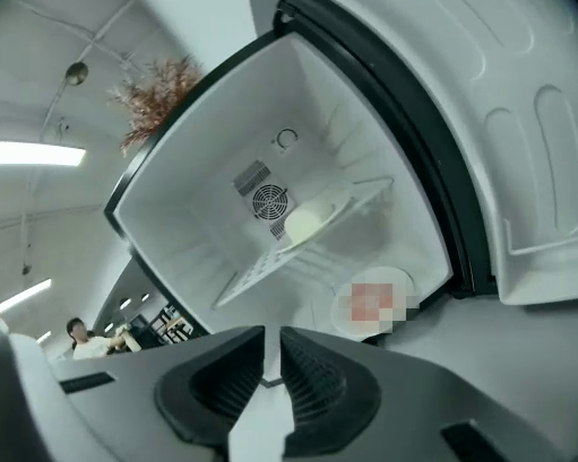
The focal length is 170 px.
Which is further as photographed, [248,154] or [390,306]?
[248,154]

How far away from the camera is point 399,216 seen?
0.270 m

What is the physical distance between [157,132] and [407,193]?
0.353 metres

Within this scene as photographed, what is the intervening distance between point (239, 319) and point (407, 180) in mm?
365

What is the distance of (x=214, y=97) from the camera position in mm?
184

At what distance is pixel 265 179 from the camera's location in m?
0.395

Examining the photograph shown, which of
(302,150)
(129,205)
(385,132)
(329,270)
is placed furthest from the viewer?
(329,270)

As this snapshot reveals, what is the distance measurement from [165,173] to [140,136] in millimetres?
183

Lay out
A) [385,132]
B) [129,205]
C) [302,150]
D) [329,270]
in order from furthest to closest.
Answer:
[329,270], [302,150], [129,205], [385,132]

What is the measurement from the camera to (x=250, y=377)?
0.079 meters

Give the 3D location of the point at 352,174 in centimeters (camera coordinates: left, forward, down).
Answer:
(-13.3, 34.5, -11.9)

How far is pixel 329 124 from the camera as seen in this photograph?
0.276m

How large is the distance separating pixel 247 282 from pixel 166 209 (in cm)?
24.0

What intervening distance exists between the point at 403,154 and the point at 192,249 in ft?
1.292

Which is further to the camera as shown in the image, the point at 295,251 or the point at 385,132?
the point at 295,251

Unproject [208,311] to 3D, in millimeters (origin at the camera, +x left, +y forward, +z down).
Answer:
(139, 258, 139)

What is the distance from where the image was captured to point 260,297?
0.419 m

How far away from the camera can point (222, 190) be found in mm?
401

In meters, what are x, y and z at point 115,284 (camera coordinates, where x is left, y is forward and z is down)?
(3.545, 2.397, 1.029)

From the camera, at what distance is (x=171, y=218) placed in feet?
1.041

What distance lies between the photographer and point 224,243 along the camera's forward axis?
1.388 ft

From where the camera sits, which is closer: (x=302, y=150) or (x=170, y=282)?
(x=170, y=282)

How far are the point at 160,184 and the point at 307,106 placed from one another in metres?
0.300
